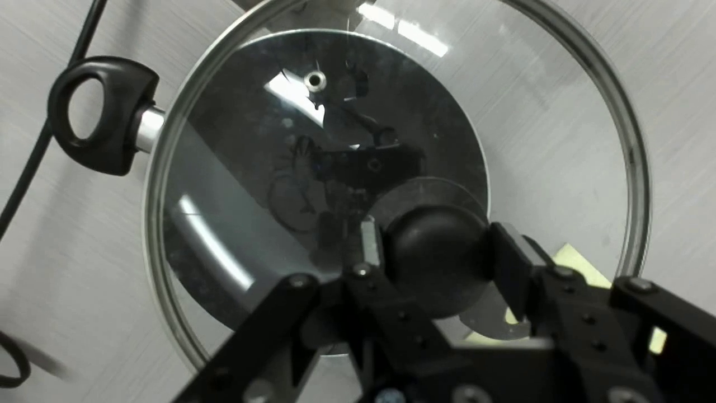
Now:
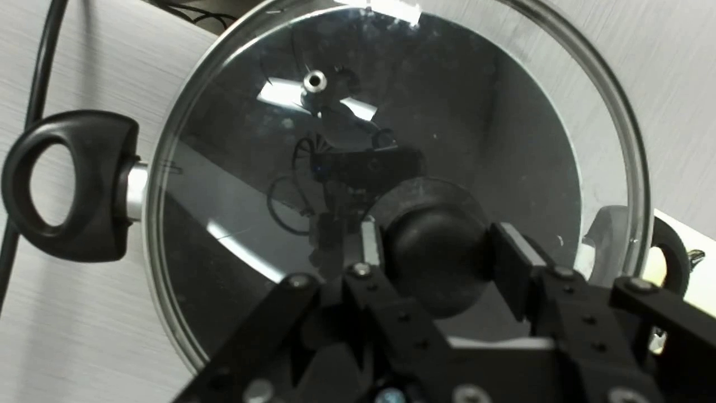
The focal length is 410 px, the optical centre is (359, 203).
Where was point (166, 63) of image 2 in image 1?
[197, 22]
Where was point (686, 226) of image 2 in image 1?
[602, 268]
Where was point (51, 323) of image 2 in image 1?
[63, 209]
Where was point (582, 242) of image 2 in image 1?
hidden
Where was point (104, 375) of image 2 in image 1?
[97, 260]
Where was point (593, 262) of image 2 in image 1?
hidden
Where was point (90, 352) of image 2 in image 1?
[89, 240]
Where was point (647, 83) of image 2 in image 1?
[602, 139]
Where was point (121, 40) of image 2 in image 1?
out of view
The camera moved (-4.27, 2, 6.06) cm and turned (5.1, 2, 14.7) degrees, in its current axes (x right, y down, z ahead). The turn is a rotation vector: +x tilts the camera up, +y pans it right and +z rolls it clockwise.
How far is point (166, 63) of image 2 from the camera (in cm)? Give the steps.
Same point in image 1: (197, 22)
Lens distortion: small
With the camera's turn undone = (197, 22) rotated by (-5.1, -2, -14.7) degrees = (150, 109)
Disparity in y = 109 - 63 = 46 px
Pixels from centre = 109 - 203 = -94 px
Depth = (focal length * move down - pixels from centre * move ahead) / disparity = (410 * 2 - (-94) * 6.06) / 46 = (820 - (-569.64)) / 46 = 1389.64 / 46 = 30.2 cm
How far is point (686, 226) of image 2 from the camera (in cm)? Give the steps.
Same point in image 1: (602, 268)
Lens distortion: small
With the camera's turn undone = (602, 268) rotated by (-5.1, -2, -14.7) degrees = (599, 242)
Disparity in x = 599 - 686 = -87 px
Pixels from centre = 599 - 359 = 240 px
Depth = (focal length * move right - pixels from centre * move ahead) / disparity = (410 * (-4.27) - 240 * 6.06) / (-87) = (-1750.7 - 1454.4) / (-87) = -3205.1 / (-87) = 36.8 cm
